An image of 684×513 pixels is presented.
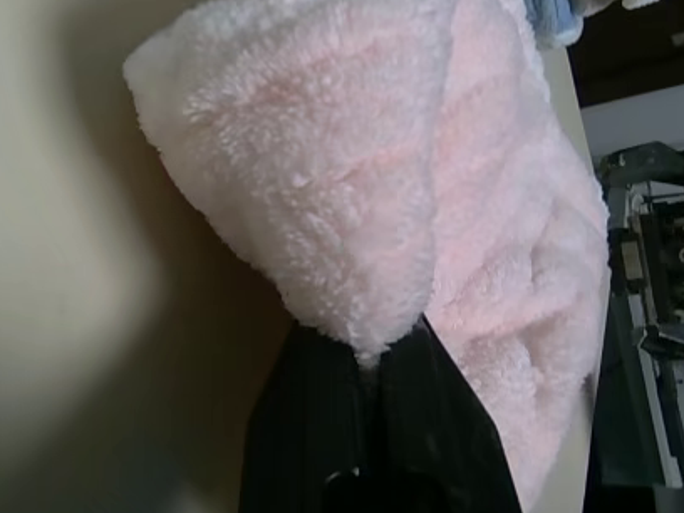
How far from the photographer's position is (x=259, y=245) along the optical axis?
0.098m

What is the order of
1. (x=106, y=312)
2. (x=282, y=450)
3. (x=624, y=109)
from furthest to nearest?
(x=624, y=109) → (x=106, y=312) → (x=282, y=450)

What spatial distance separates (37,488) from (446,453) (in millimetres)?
58

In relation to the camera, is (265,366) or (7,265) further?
(265,366)

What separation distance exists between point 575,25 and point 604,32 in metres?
1.519

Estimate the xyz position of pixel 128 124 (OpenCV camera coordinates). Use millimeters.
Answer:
(-38, -24, 117)

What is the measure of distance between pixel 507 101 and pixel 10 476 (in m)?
0.105

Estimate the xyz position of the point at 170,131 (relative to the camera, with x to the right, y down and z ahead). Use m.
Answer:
(-0.025, -0.018, 0.095)

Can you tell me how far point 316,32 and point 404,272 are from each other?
0.119 ft

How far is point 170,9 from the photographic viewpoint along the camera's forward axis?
0.430ft

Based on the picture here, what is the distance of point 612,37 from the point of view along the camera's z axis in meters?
1.719

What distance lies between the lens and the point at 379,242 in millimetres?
96

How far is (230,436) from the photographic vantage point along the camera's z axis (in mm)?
131

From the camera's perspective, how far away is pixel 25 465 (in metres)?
0.090

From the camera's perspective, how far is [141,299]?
0.375 ft

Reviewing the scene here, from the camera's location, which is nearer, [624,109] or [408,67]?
[408,67]

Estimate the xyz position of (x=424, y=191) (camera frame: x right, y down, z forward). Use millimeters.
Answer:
(12, -10, 101)

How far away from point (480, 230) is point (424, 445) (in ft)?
0.187

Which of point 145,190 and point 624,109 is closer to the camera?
point 145,190

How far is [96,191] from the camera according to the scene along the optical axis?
10.8cm

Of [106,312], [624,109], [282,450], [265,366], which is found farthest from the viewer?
[624,109]

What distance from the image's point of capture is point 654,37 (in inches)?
66.46

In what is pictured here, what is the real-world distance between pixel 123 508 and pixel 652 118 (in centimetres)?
190.3
